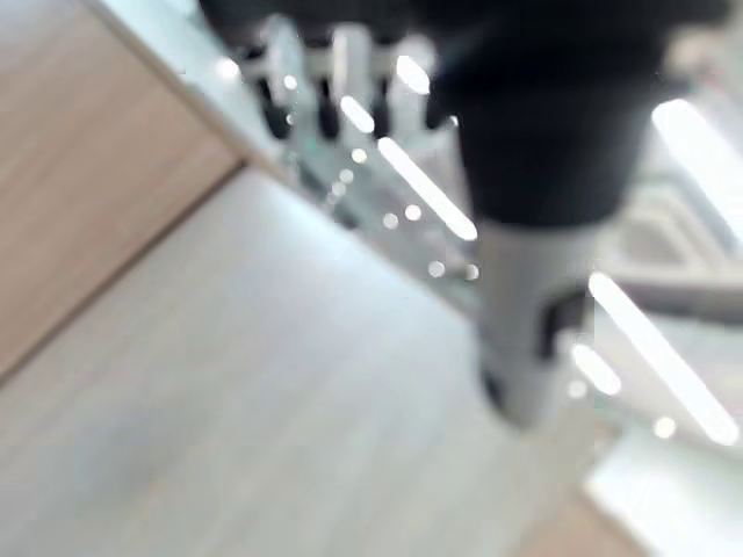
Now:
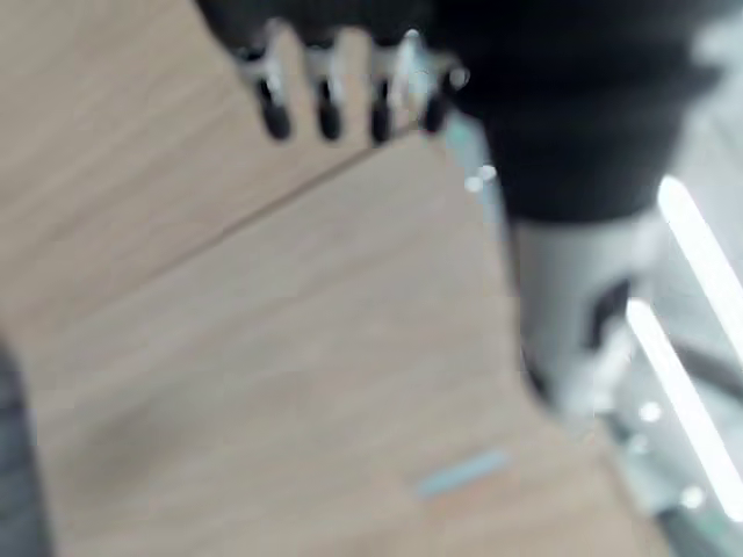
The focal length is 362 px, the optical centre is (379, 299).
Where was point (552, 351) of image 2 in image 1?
moved
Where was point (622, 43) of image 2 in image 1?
on the gripper
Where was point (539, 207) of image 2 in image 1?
on the gripper
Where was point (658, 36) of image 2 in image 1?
on the gripper
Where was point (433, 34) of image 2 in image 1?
on the gripper
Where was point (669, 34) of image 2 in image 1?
on the gripper
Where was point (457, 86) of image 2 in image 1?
on the gripper
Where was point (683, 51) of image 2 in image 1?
on the gripper
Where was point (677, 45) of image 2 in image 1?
on the gripper
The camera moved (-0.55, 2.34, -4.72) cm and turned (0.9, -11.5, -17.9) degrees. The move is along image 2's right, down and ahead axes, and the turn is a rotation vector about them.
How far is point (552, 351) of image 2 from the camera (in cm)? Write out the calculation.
In image 1: it moved, so can't triangulate
Depth ≈ 10.8 cm
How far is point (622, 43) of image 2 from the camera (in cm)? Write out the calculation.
In image 1: it moves with the camera, so can't triangulate
Depth ≈ 4.6 cm
